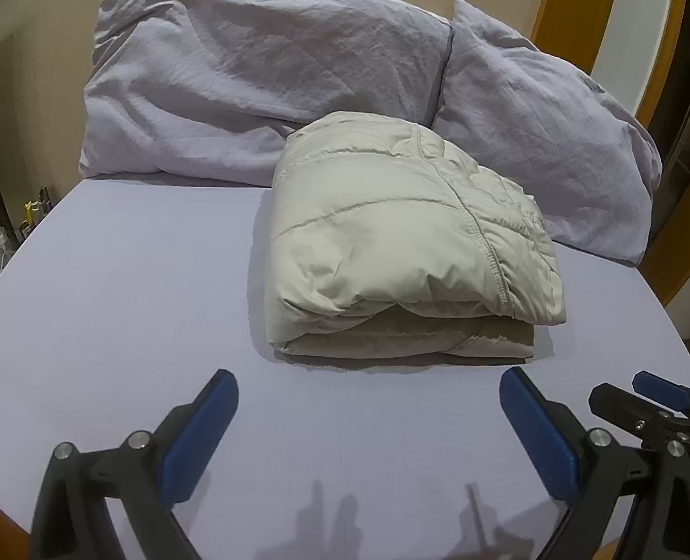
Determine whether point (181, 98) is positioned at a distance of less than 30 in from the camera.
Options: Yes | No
Yes
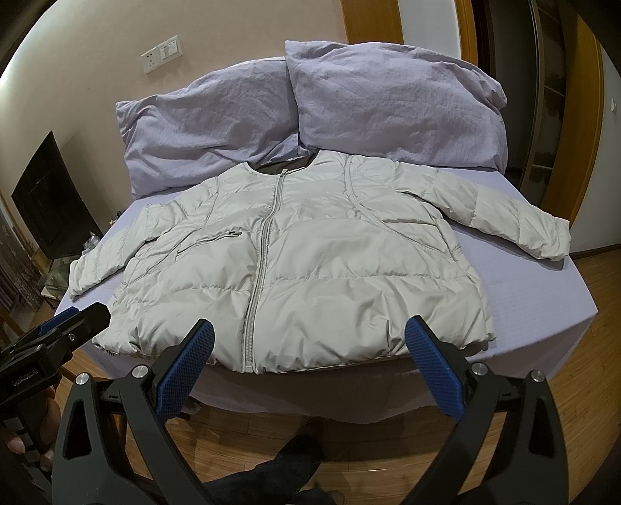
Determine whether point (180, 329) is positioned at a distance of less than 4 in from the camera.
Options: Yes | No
No
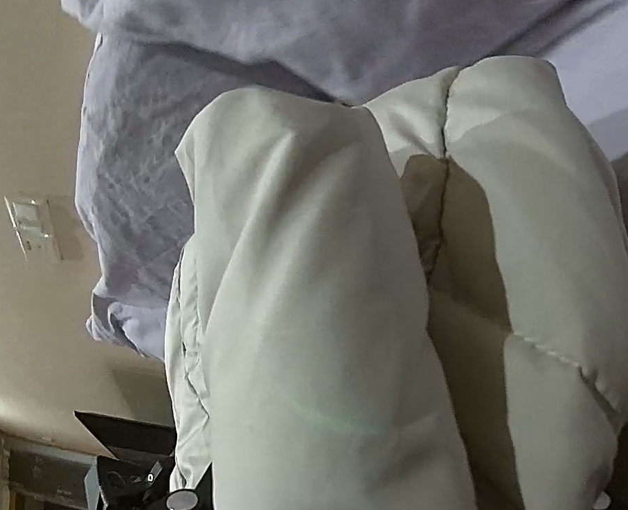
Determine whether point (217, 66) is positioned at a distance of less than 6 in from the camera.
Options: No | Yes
No
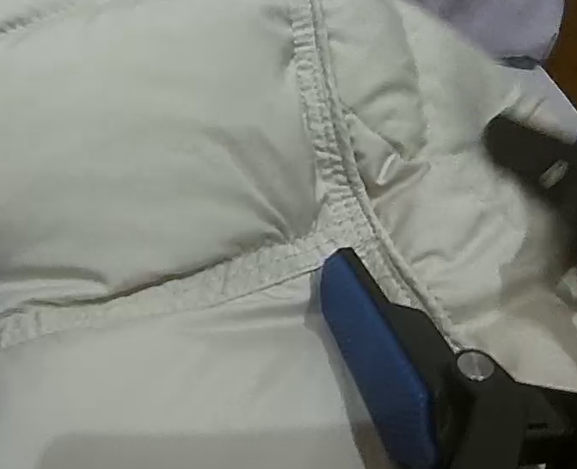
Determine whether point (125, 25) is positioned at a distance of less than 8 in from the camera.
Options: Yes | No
Yes
